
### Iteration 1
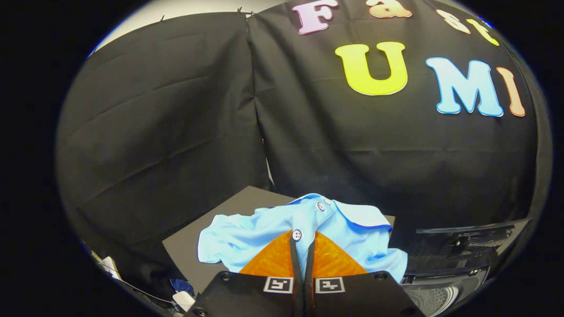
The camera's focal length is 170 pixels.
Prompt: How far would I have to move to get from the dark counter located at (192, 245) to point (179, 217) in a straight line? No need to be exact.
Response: 59 cm

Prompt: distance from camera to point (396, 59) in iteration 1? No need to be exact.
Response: 49 cm

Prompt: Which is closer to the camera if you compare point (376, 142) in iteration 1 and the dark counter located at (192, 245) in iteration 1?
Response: the dark counter located at (192, 245) in iteration 1


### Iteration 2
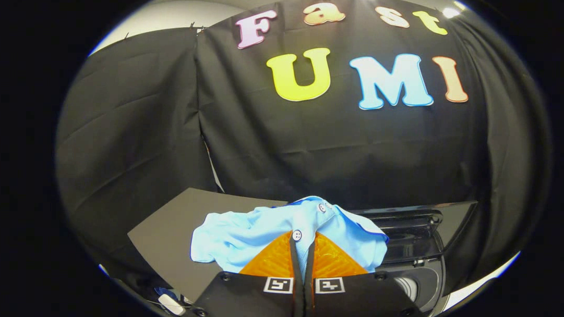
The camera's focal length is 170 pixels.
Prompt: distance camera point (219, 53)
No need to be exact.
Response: 83 cm

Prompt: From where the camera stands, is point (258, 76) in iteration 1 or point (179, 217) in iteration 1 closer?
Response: point (179, 217) in iteration 1

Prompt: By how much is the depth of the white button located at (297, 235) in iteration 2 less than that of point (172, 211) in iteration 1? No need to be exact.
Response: 57 cm

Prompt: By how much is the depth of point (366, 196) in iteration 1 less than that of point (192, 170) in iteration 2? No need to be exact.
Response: 15 cm

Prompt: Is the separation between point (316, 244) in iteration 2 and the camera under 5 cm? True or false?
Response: false

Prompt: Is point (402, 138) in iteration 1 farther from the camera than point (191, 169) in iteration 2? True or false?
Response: false

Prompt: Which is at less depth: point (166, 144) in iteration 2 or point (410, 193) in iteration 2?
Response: point (410, 193) in iteration 2

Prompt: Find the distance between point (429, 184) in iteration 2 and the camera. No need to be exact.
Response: 62 cm

